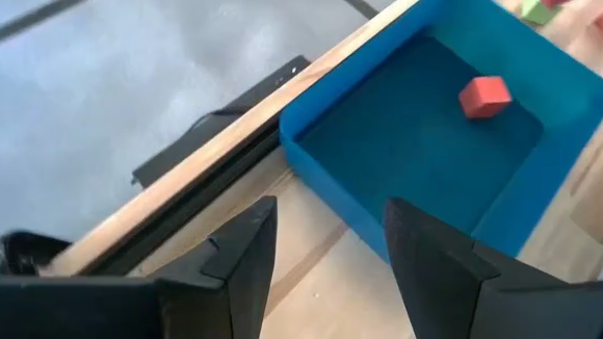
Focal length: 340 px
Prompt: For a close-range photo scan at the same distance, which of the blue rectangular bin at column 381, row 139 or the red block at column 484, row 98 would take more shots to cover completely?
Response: the blue rectangular bin

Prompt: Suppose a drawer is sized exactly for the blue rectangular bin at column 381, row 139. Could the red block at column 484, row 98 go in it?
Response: yes

